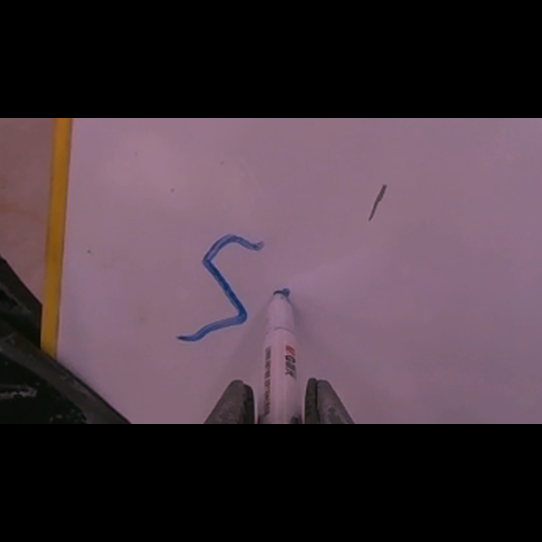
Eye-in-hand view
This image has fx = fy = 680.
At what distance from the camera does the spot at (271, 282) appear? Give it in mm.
Roughly 213mm.
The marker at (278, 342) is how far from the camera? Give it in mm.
Roughly 173mm.
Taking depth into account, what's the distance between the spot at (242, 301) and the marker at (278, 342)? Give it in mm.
Roughly 46mm.
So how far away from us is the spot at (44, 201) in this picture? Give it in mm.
Roughly 459mm.
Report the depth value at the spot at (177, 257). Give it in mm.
Roughly 219mm.
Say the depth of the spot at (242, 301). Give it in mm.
Roughly 217mm.
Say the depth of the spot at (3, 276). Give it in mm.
Roughly 249mm.
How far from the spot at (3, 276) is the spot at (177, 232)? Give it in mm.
Roughly 76mm.
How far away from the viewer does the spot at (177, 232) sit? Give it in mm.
Roughly 216mm.
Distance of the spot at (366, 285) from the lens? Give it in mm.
Roughly 204mm.
